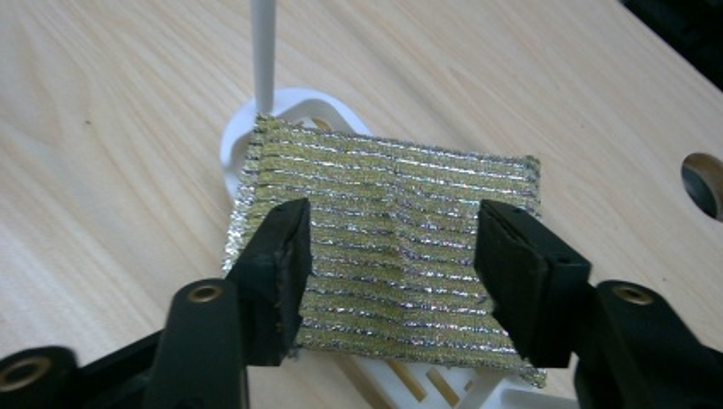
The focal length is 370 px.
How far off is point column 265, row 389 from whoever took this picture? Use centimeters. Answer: 14.9cm
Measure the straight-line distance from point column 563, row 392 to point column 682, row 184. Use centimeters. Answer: 16.3cm
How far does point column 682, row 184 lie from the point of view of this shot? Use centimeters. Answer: 23.7cm
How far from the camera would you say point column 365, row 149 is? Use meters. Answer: 0.150m
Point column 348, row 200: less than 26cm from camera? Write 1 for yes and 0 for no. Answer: 1
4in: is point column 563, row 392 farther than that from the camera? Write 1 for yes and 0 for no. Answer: 1
